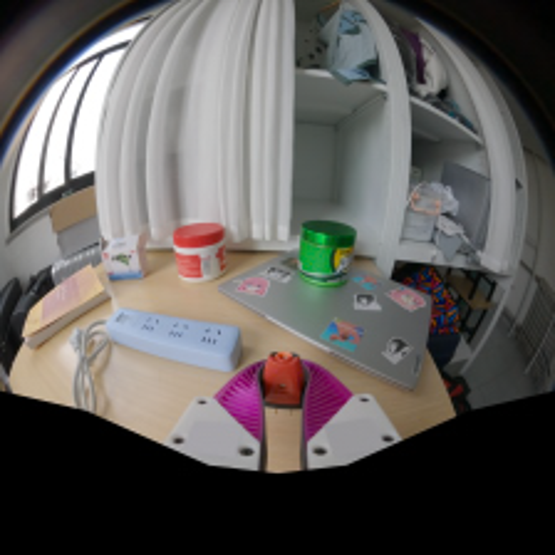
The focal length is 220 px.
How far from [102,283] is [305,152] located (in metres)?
0.996

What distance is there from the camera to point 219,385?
197 millimetres

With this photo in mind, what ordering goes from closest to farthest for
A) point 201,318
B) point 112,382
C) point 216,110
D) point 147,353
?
point 112,382 → point 147,353 → point 201,318 → point 216,110

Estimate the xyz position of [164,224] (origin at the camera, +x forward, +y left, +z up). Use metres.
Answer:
(0.410, 0.243, 0.113)

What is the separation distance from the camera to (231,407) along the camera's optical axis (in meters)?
0.084

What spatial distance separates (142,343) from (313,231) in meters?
0.280

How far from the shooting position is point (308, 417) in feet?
0.258

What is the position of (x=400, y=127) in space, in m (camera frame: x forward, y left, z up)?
(0.335, -0.275, 0.336)

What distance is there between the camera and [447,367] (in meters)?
0.694

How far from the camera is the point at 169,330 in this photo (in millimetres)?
219

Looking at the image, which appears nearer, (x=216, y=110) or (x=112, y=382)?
(x=112, y=382)

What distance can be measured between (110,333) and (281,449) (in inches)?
9.78

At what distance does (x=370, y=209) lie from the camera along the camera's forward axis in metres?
0.580

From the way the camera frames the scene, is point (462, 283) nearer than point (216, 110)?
No

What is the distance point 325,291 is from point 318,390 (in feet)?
0.781

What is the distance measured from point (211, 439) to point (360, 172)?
0.768 meters

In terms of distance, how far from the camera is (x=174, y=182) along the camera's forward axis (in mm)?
405

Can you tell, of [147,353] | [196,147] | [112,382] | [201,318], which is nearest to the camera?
[112,382]

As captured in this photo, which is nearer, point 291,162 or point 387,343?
point 387,343

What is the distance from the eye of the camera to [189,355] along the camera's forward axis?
0.206 metres

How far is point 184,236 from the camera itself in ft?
1.100

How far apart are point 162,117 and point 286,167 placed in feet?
0.963

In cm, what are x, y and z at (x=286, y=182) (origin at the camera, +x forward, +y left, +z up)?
(38.1, -1.5, 17.8)
